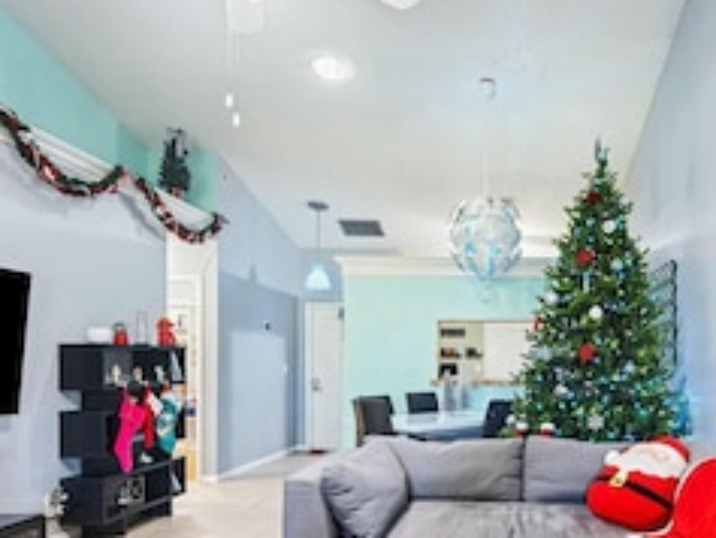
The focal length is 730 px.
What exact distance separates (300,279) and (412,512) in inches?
297

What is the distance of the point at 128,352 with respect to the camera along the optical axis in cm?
545

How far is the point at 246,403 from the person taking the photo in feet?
27.5

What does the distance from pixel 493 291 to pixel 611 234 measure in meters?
5.29

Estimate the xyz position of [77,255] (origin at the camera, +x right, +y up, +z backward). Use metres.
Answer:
(-1.70, 0.00, -5.33)

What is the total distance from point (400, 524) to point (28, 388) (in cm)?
265

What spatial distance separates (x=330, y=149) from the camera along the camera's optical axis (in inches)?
281

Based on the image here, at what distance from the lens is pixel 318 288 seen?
1047cm

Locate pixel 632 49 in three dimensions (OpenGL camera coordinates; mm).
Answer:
(1861, 1419, -4890)

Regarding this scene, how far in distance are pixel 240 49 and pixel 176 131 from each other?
1.54 metres

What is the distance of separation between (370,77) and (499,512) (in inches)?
137

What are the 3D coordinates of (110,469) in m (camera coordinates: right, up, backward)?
(-1.56, -1.38, -5.13)

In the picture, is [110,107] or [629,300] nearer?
[629,300]

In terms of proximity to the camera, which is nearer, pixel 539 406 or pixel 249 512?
pixel 539 406

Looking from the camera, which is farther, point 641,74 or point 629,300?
point 641,74

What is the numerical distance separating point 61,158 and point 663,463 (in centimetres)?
411

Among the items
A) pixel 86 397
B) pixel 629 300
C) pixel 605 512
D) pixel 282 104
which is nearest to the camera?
pixel 605 512

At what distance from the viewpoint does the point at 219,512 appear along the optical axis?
230 inches

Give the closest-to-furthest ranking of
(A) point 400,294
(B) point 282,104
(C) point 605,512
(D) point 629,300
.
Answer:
(C) point 605,512 < (D) point 629,300 < (B) point 282,104 < (A) point 400,294

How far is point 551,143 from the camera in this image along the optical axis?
6.57m

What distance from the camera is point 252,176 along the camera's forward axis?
8.28 metres

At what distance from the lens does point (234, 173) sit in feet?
26.6

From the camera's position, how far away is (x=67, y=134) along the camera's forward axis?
574cm
